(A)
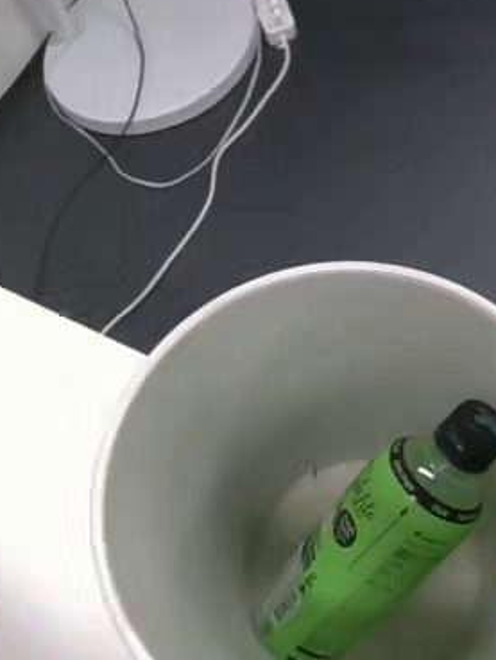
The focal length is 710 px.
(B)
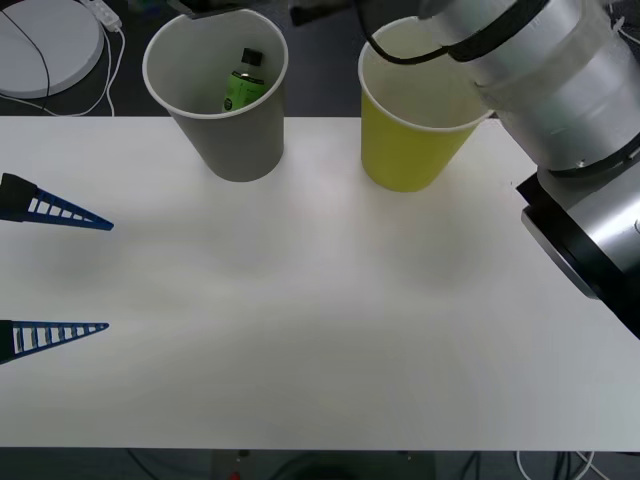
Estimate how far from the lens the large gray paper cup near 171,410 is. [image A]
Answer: 13.6 in.
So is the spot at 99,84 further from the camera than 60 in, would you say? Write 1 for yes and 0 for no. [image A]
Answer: 1
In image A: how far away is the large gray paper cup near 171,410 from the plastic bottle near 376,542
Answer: 4.9 in.
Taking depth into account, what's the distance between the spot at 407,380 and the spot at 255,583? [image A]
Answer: 7.5 in.
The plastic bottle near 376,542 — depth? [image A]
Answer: 14.0 in.
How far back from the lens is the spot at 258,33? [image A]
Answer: 71.1 in.
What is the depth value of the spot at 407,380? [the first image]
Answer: 15.4 in.
